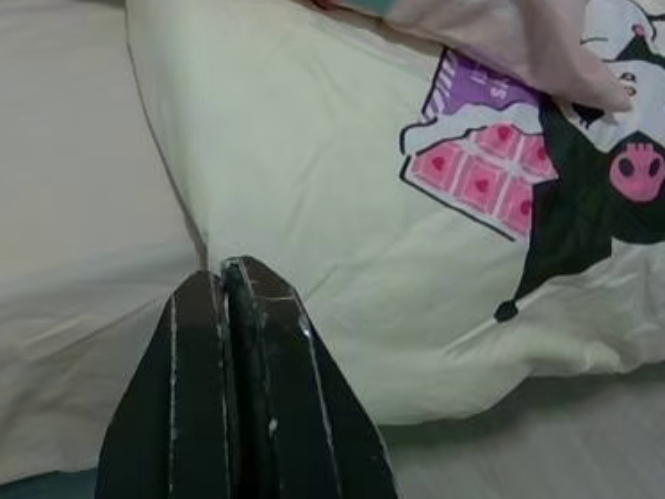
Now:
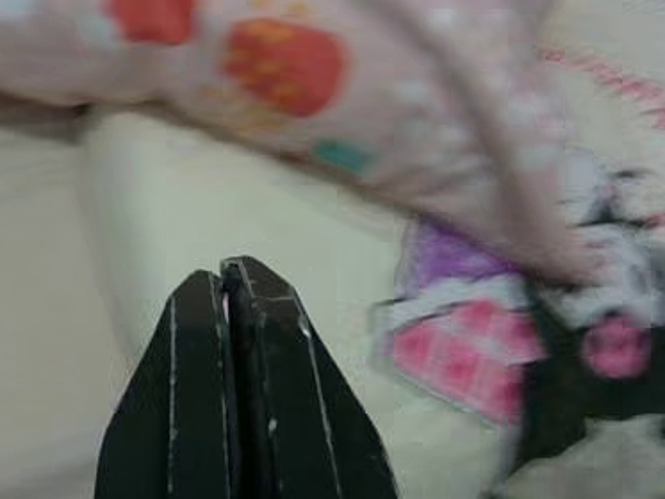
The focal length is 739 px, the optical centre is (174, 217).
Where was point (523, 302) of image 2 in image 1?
[547, 127]
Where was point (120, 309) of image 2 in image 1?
[162, 141]
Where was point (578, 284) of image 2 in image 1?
[601, 109]
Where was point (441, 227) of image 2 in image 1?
[466, 58]
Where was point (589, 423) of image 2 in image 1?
[614, 243]
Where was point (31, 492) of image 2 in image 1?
[83, 297]
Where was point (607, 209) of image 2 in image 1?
[644, 47]
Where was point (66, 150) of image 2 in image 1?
[113, 10]
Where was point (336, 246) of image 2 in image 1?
[365, 78]
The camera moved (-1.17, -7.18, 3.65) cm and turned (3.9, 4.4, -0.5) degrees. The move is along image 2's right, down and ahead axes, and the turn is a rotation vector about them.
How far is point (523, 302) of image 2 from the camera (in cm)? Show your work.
Match in image 1: (547, 127)
Lens distortion: small
With the camera's turn undone = (547, 127) rotated by (-3.9, -4.4, 0.5) degrees = (477, 183)
Parallax in y = 183 − 302 = -119 px
Pixels from centre = 183 − 217 = -34 px
Depth = (focal length × move down − pixels from centre × move ahead) / parallax = (739 × (-7.18) − (-34) × 3.65) / (-119) = (-5306.02 − (-124.1)) / (-119) = -5181.92 / (-119) = 43.5 cm
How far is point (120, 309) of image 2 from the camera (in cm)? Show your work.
Match in image 1: (162, 141)
Lens distortion: small
With the camera's turn undone = (162, 141) rotated by (-3.9, -4.4, 0.5) degrees = (106, 191)
Parallax in y = 191 − 309 = -118 px
Pixels from centre = 191 − 217 = -26 px
Depth = (focal length × move down − pixels from centre × move ahead) / parallax = (739 × (-7.18) − (-26) × 3.65) / (-118) = (-5306.02 − (-94.9)) / (-118) = -5211.12 / (-118) = 44.2 cm
